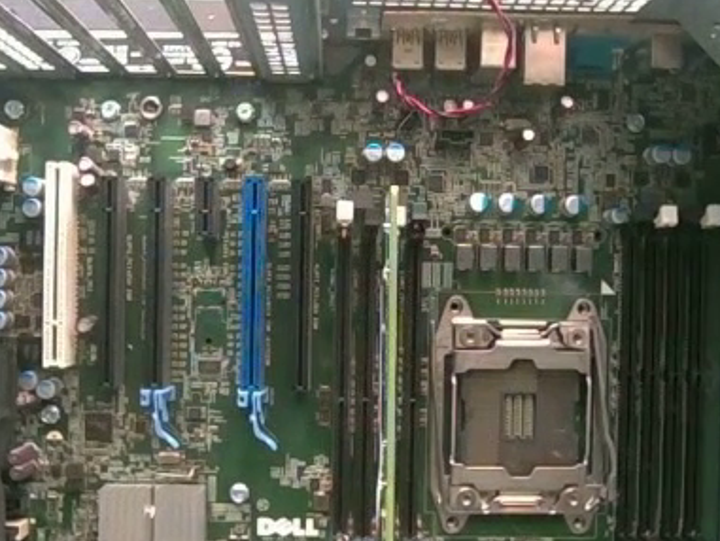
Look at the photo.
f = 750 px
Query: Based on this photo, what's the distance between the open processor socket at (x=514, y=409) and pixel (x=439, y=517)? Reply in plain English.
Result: Between the open processor socket at (x=514, y=409) and pixel (x=439, y=517), the distance is 57 mm.
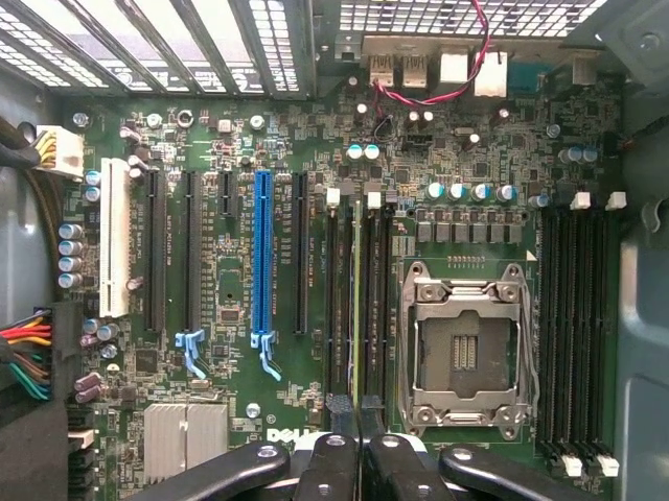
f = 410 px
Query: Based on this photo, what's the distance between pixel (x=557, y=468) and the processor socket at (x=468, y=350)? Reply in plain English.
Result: Between pixel (x=557, y=468) and the processor socket at (x=468, y=350), the distance is 78 mm.
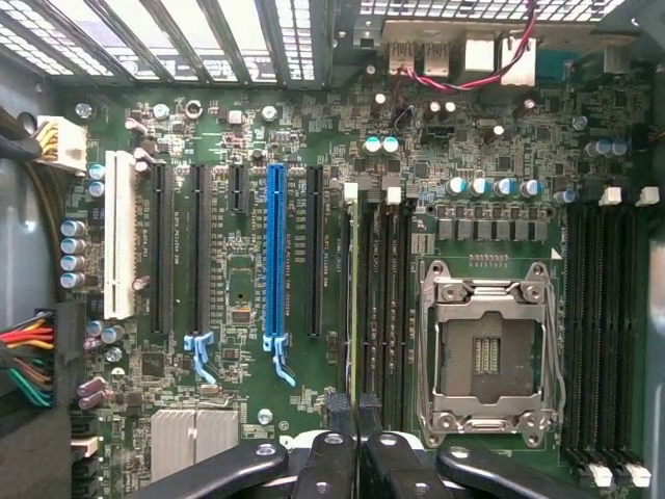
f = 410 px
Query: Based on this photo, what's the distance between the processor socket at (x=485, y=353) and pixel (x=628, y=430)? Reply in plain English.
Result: Between the processor socket at (x=485, y=353) and pixel (x=628, y=430), the distance is 92 mm.
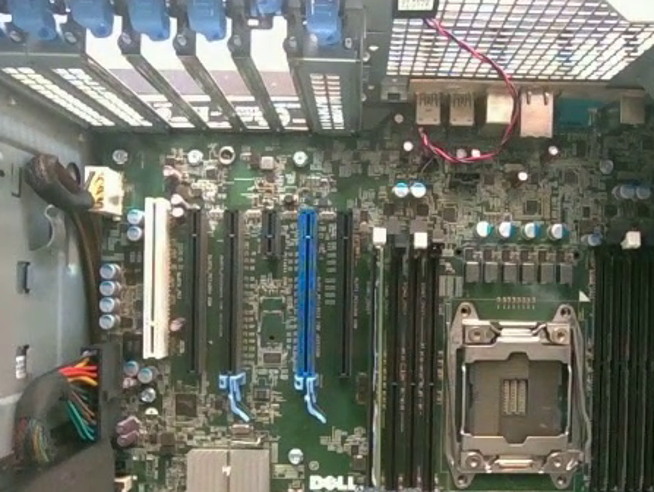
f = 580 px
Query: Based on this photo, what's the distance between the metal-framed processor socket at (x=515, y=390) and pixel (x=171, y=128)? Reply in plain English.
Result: Between the metal-framed processor socket at (x=515, y=390) and pixel (x=171, y=128), the distance is 241 mm.
